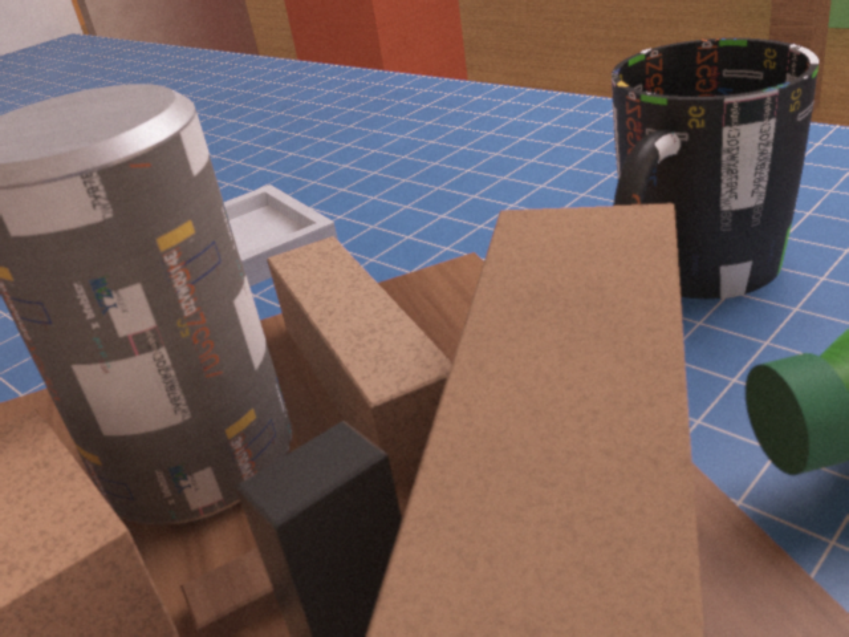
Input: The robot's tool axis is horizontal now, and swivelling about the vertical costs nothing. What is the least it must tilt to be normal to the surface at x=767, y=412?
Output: 0°
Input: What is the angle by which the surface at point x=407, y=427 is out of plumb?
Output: 0°
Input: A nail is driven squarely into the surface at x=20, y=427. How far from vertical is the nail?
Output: 0°
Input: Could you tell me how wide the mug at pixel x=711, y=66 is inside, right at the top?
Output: 0.067 m
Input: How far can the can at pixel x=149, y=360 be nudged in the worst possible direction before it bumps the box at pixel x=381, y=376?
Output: 0.017 m
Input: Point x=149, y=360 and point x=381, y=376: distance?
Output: 0.068 m
